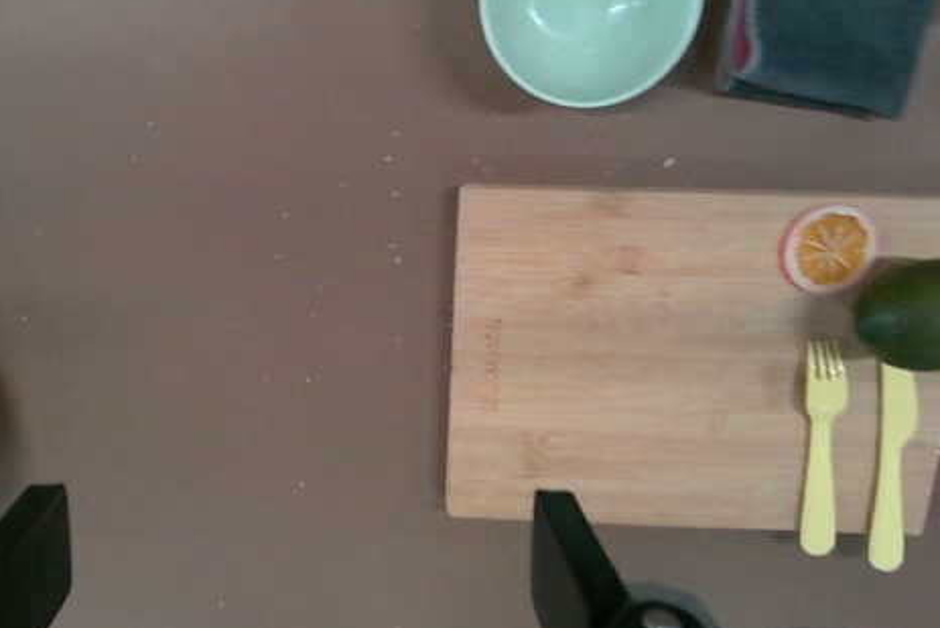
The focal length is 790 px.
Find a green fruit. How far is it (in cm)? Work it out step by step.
Pixel: (930, 316)
Opposite edges: (928, 261), (928, 368)
Span in pixels = 368 - 261 = 107 px
True span ≈ 6.3 cm
Distance from the camera = focal length · true span / span in pixels = 790 · 6.3 / 107 = 46.5 cm
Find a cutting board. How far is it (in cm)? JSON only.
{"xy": [632, 330], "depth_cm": 51.4}
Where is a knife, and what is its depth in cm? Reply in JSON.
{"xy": [898, 403], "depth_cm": 51.0}
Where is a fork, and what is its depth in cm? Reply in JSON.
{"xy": [827, 372], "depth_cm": 50.4}
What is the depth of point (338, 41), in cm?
49.7
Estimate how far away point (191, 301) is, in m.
0.545
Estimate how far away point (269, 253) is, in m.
0.533
